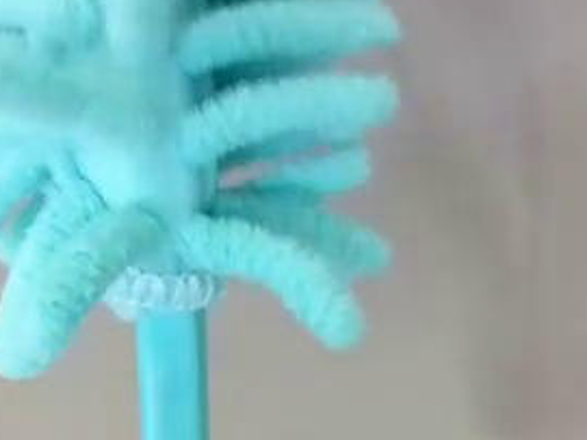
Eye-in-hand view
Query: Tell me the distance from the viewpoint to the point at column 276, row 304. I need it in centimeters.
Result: The camera is 54.8 cm from the point at column 276, row 304.
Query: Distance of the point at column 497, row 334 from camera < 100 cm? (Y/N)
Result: Y
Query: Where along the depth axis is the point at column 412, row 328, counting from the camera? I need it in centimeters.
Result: Close to 54.1 cm.
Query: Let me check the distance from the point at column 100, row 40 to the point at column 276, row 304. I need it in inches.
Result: Around 18.1 in, point to point.
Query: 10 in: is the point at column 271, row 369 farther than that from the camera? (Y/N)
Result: Y
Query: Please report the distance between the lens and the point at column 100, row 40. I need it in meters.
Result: About 0.094 m.
